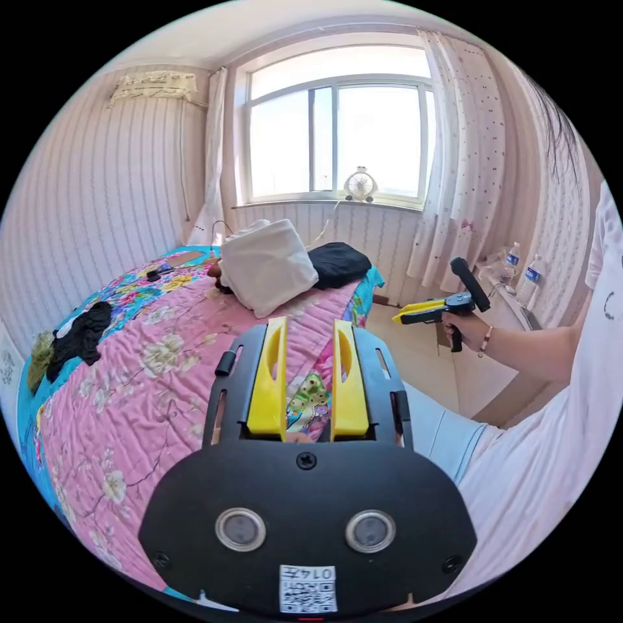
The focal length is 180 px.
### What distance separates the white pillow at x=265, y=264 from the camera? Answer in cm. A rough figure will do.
69 cm.

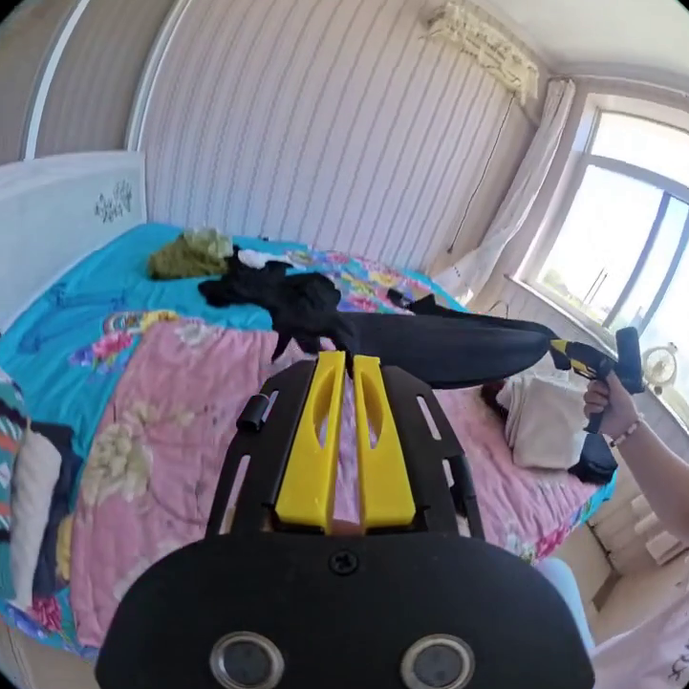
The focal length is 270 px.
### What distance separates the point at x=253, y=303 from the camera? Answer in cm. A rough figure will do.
118 cm.

